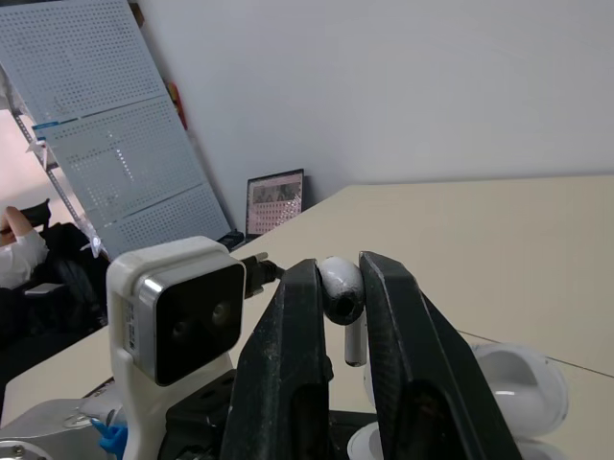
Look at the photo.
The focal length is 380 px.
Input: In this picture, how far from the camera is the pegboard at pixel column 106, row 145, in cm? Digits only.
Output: 117.1
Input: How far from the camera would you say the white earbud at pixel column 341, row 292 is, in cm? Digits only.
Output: 9.1
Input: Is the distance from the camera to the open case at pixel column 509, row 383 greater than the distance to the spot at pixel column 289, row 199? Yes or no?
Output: no
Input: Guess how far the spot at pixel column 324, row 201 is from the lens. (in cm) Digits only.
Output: 88.0
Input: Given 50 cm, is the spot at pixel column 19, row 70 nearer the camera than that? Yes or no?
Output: no
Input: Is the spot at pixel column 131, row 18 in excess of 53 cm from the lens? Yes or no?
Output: yes
